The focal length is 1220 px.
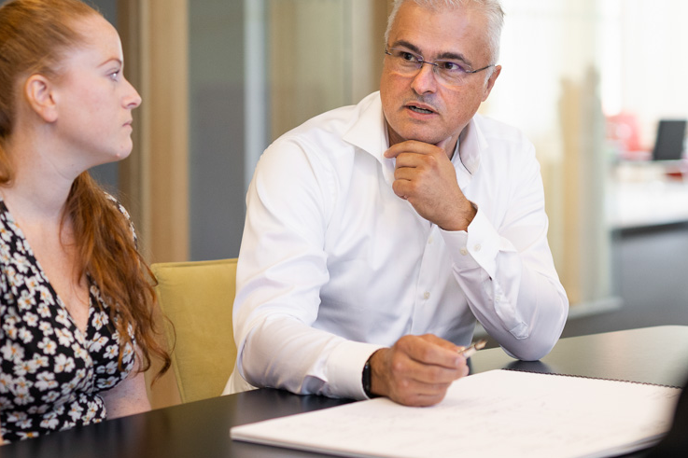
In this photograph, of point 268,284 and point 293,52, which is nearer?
point 268,284

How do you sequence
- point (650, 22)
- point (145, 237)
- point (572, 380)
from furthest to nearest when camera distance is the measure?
point (650, 22)
point (145, 237)
point (572, 380)

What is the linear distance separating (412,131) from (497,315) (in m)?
0.42

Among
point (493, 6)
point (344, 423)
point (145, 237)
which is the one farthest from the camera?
point (145, 237)

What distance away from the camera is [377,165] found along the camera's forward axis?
7.67 ft

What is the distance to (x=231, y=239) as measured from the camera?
524cm

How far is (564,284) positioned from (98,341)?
570 cm

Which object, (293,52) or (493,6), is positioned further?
(293,52)

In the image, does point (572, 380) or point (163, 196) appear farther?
point (163, 196)

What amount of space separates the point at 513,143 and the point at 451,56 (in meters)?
0.29

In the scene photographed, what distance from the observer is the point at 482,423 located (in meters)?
1.54

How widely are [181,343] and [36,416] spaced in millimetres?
423

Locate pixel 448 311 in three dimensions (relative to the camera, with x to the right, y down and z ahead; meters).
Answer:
(0.19, 0.15, 2.30)

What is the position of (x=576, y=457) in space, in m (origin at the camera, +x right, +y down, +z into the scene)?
(0.25, 0.25, 1.37)

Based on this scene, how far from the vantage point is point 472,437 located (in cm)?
146

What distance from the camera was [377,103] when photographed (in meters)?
2.41

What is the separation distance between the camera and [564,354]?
6.99 ft

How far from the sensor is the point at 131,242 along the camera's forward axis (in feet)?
6.65

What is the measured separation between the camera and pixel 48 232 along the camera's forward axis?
1933 mm

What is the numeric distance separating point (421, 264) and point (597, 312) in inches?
210

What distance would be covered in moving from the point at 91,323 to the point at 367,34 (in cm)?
486

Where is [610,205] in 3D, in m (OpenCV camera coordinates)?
(1.60, -0.14, 7.43)

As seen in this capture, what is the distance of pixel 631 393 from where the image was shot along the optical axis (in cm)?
174
